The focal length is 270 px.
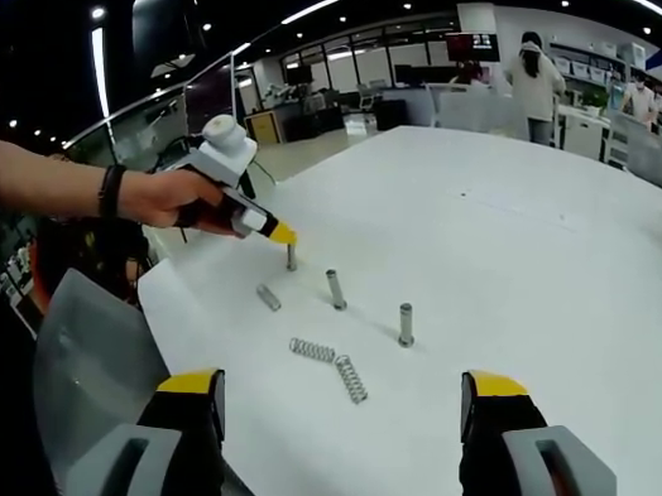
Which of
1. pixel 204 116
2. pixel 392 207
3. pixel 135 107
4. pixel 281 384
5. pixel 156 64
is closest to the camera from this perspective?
pixel 281 384

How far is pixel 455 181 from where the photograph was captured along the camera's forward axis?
0.560m

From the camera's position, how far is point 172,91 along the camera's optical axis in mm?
4468

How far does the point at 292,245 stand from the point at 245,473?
0.300 m

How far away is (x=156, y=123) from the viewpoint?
453.3cm

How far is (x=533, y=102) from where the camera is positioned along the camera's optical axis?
149.3 centimetres

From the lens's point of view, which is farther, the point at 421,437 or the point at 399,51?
the point at 399,51

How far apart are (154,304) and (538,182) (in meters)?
0.882

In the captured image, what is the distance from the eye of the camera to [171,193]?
25.9cm

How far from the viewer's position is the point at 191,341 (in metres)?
0.328

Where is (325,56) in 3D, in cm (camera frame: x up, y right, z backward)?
(420.5, -15.1, -475.9)

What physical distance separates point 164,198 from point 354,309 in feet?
0.861

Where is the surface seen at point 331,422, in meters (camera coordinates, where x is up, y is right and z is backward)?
(-0.162, 0.000, -0.212)

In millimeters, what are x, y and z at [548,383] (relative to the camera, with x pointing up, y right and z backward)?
(-133, 218, -174)

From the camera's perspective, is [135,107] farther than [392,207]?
Yes

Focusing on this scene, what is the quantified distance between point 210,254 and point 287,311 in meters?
0.265

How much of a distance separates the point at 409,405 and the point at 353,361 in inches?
3.08

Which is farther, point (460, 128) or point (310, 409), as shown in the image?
point (460, 128)

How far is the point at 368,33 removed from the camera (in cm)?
422.4

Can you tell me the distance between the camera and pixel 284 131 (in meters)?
4.751

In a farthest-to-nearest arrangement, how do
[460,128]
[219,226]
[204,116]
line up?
[460,128], [204,116], [219,226]

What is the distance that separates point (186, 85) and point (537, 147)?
3.957 ft

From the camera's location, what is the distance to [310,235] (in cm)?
48.7
